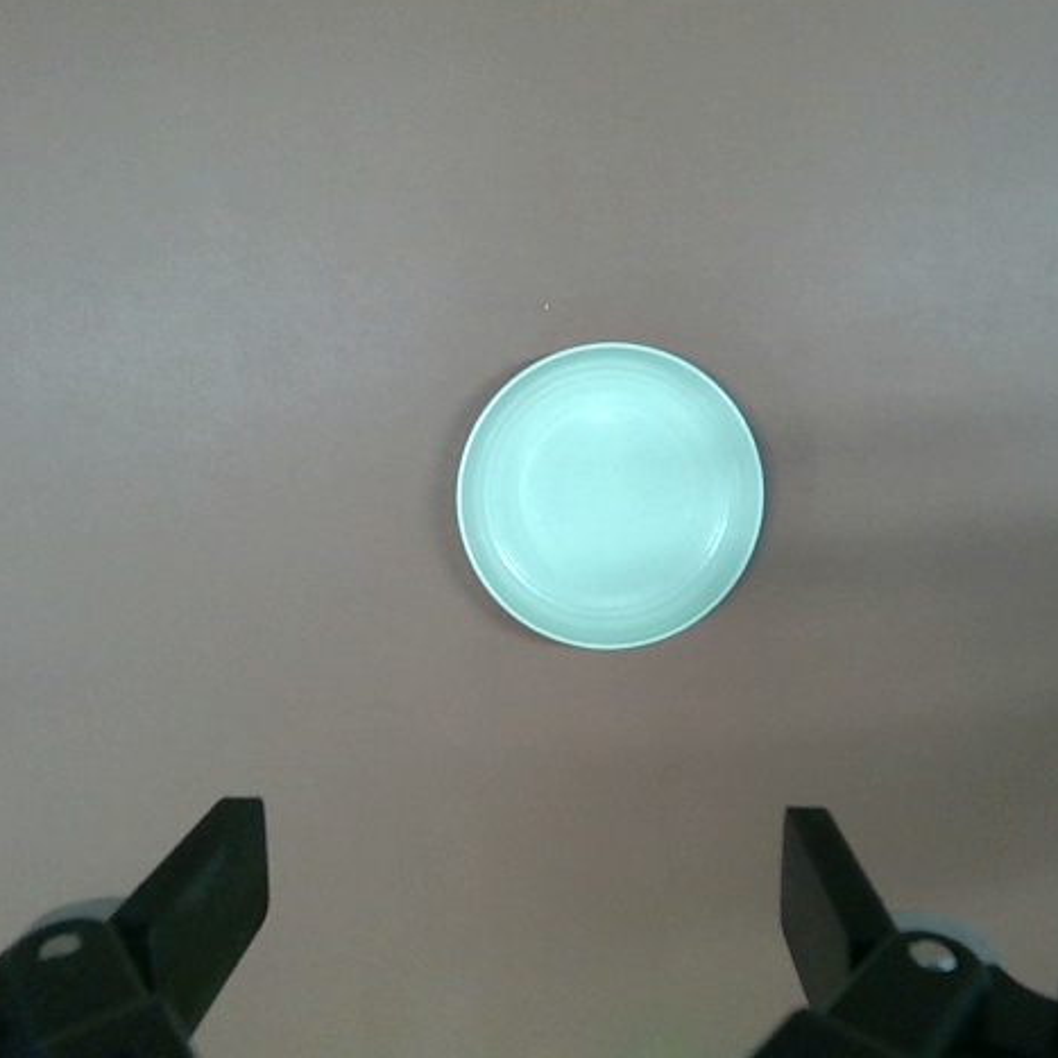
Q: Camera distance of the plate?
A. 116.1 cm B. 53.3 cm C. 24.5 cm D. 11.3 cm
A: B. 53.3 cm
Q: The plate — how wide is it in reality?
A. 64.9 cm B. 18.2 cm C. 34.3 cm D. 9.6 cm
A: B. 18.2 cm
